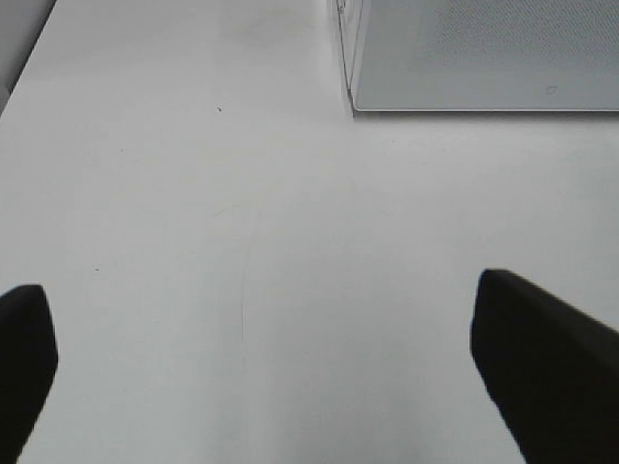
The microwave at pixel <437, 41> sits 0.405 m from the gripper's fingertips.
